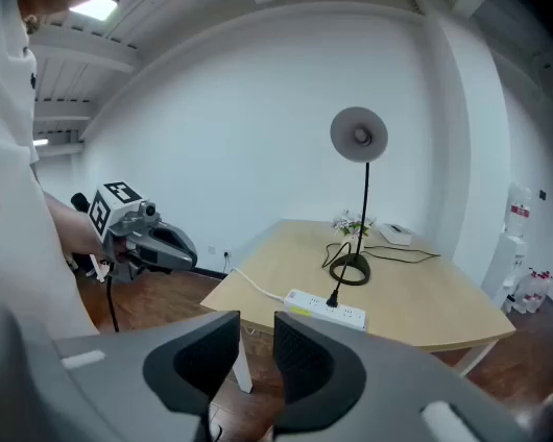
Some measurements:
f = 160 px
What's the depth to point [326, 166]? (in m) The camera is 1.095 m from point [326, 166].
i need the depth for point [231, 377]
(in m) Roughly 0.649 m from the viewpoint.
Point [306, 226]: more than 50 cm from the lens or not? yes
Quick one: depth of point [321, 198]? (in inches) Estimated at 45.7 in.
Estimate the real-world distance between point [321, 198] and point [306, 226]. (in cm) The distance is about 25.7 cm.
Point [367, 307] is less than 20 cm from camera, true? no
